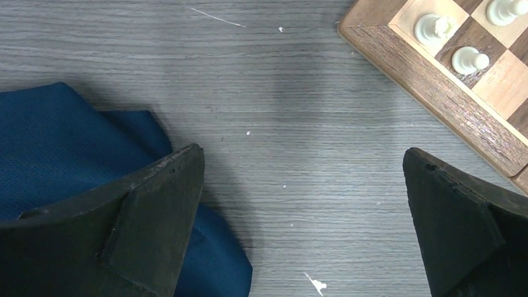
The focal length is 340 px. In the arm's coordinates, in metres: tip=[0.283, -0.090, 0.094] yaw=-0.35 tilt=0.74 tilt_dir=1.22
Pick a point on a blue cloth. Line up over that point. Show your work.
Blue cloth: at (57, 147)
Spot straight below the gripper: (304, 123)
Error right in the picture ~ -0.137 m
Error up in the picture ~ -0.005 m
Picture right, in the arm's axes = (cos(yaw), sin(yaw)) = (cos(-0.35), sin(-0.35)) = (0.939, -0.343)
Picture up, in the arm's axes = (-sin(yaw), cos(yaw)) = (0.343, 0.939)
Move = error right * picture right + error up * picture up = -0.137 * (0.939, -0.343) + (-0.005) * (0.343, 0.939) = (-0.130, 0.042) m
Goal = tip + move = (0.283, -0.090) + (-0.130, 0.042) = (0.153, -0.048) m
Length of the move = sqrt((-0.130)**2 + 0.042**2) = 0.137 m
Lined up before moving (within 0.02 m)? 0.137 >= 0.02, so no
